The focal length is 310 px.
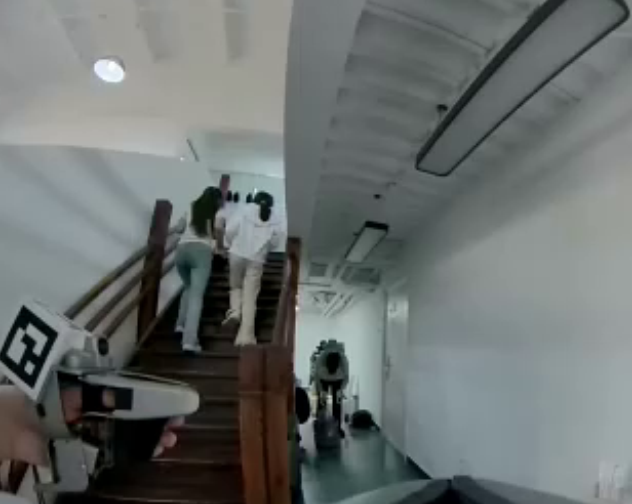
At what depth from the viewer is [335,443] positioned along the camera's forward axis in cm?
367.3

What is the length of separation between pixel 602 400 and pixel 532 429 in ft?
1.638

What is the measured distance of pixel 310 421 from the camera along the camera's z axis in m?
4.266

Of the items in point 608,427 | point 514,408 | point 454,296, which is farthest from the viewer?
point 454,296

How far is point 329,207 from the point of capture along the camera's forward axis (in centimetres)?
320.0

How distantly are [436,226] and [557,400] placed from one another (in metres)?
2.137

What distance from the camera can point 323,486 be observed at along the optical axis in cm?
246.5

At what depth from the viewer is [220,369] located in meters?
2.728

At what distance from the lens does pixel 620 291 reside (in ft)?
2.611

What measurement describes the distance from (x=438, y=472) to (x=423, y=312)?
1.576m

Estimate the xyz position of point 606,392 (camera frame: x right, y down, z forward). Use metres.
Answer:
(1.090, 0.519, 0.748)

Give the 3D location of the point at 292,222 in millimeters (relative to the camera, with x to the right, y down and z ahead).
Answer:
(-223, -278, 3137)

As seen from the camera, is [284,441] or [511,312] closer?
[284,441]

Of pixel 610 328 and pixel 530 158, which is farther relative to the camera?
pixel 530 158

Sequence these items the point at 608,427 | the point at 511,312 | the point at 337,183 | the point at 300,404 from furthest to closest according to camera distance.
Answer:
the point at 300,404 → the point at 337,183 → the point at 511,312 → the point at 608,427

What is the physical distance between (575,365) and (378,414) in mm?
3983

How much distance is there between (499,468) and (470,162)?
83.28 inches

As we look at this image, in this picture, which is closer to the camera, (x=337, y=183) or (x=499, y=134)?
(x=499, y=134)

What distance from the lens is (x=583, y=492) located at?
2.291ft

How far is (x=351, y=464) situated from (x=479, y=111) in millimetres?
3455

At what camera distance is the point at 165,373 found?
2729 mm

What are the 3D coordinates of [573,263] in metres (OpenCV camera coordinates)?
(1.139, -0.005, 1.088)

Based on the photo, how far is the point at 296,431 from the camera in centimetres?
258.5
